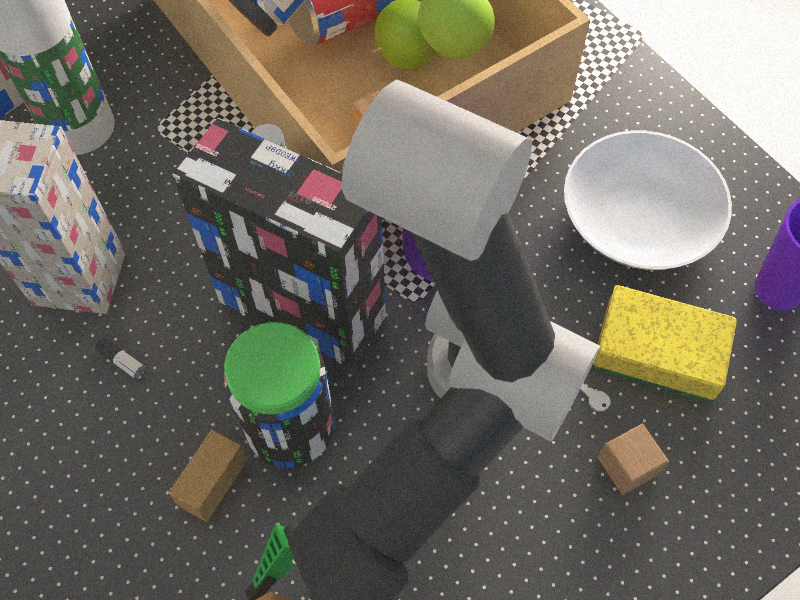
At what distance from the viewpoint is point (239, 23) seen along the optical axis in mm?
1073

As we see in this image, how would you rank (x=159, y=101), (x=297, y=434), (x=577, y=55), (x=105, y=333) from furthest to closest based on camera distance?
1. (x=159, y=101)
2. (x=577, y=55)
3. (x=105, y=333)
4. (x=297, y=434)

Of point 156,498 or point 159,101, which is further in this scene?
point 159,101

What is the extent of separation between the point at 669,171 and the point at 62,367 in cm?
62.6

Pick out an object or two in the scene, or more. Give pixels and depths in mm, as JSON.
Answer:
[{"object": "box", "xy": [53, 222], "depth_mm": 765}, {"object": "sponge", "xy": [665, 343], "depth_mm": 845}]

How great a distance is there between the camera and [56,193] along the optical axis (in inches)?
30.08

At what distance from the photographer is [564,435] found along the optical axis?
2.770 feet

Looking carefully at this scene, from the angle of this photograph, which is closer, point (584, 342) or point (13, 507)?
point (584, 342)

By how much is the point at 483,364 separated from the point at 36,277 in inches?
19.25

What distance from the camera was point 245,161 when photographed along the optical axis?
0.726 meters

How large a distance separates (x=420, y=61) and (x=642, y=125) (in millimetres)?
247

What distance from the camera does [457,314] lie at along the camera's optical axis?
0.514 metres

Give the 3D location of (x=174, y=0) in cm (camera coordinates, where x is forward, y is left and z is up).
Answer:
(101.1, 24.2, 32.1)

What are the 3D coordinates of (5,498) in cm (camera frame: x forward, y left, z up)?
(81.9, 34.3, -17.3)

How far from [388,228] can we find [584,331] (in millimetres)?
219

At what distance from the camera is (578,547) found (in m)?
0.797

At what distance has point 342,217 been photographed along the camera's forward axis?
702 millimetres

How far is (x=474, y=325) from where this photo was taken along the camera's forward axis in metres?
0.512
